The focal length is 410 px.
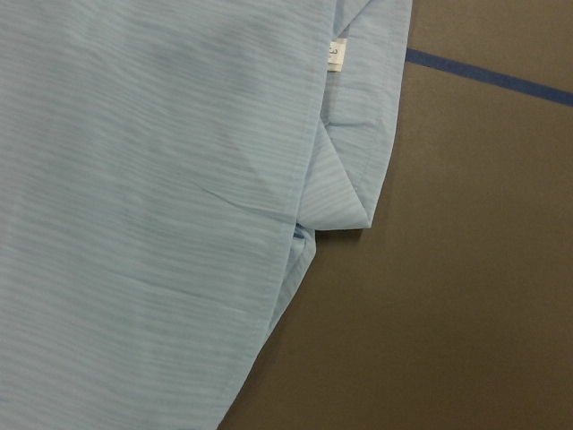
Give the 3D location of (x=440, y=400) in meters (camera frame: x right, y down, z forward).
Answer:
(0.088, 0.108, 0.238)

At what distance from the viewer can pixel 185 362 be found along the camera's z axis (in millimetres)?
228

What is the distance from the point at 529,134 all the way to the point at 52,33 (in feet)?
1.03

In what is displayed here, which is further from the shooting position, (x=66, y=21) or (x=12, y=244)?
(x=66, y=21)

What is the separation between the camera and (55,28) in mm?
256

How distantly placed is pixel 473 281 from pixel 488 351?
0.136 feet

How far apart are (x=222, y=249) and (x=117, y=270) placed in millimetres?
59

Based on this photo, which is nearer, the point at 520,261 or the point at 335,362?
the point at 335,362

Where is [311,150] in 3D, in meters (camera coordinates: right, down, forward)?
(0.015, -0.039, 0.256)

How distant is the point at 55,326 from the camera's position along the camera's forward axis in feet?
0.74

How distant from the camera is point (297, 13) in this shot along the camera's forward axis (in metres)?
0.27

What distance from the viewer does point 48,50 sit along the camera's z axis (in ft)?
0.83

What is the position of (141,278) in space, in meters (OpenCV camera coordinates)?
(-0.083, 0.036, 0.234)

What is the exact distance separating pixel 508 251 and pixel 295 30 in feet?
0.65

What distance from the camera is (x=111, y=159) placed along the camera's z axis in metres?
0.24

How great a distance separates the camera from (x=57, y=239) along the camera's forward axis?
0.23 meters

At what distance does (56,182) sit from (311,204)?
0.486 feet

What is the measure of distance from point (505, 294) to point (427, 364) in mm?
66

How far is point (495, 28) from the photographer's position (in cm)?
28.9

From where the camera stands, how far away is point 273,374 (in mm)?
233

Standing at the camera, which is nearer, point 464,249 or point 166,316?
point 166,316
